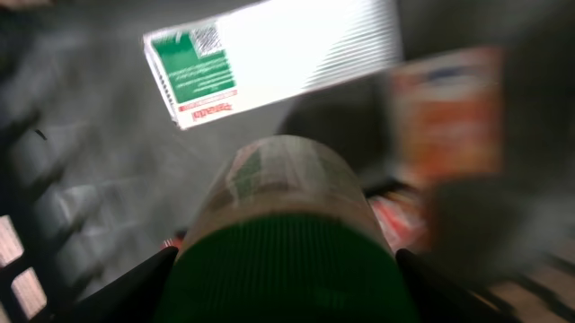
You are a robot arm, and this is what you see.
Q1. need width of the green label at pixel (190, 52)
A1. 0.032 meters, roughly.

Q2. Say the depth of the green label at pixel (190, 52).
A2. About 0.151 meters.

